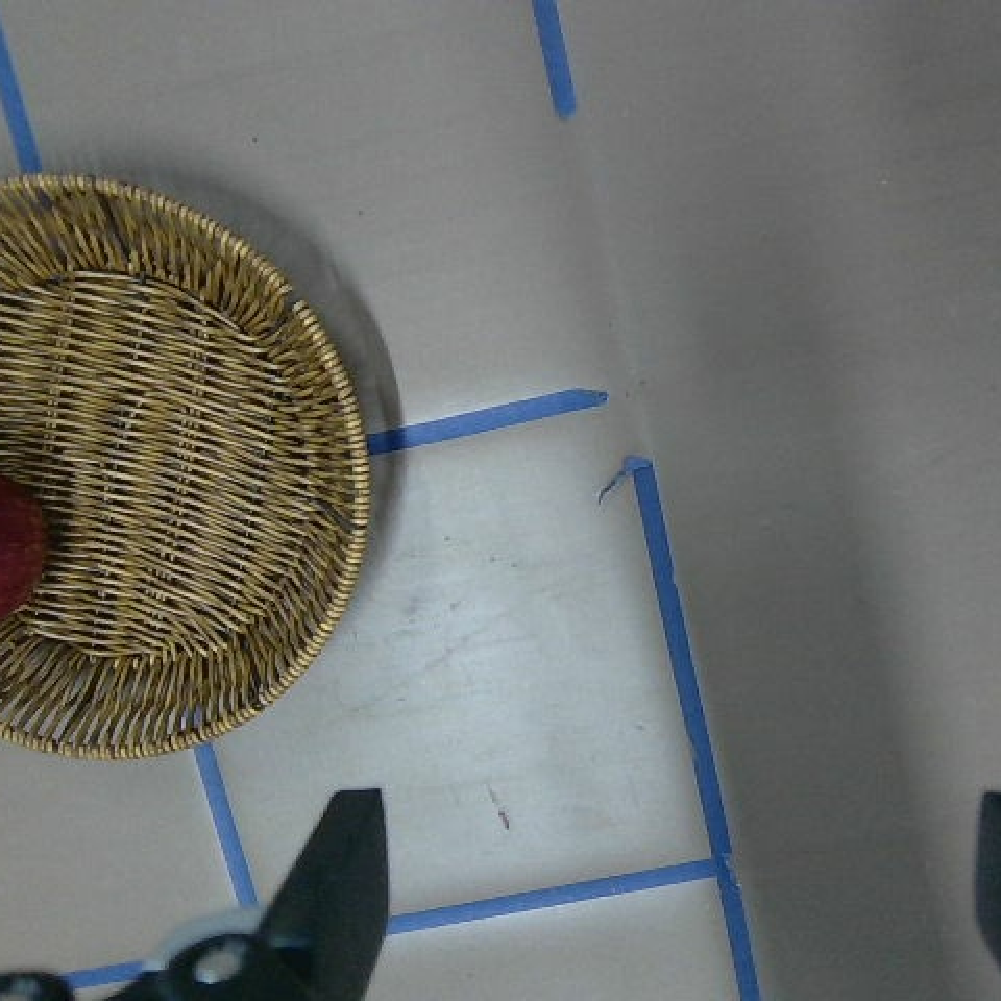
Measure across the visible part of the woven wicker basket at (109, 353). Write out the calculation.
Real span ≈ 24.5 cm
Edge pixels: (138, 188), (138, 755)
Span in pixels = 755 − 188 = 567 px
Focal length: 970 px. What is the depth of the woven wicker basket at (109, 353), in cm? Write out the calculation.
Distance = focal length × real span / span in pixels = 970 × 24.5 / 567 = 41.9 cm
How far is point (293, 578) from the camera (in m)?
0.45
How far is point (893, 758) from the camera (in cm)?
46.9
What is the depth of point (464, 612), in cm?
46.0
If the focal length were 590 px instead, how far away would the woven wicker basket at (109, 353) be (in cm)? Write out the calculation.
Distance = focal length × real span / span in pixels = 590 × 24.5 / 567 = 25.5 cm
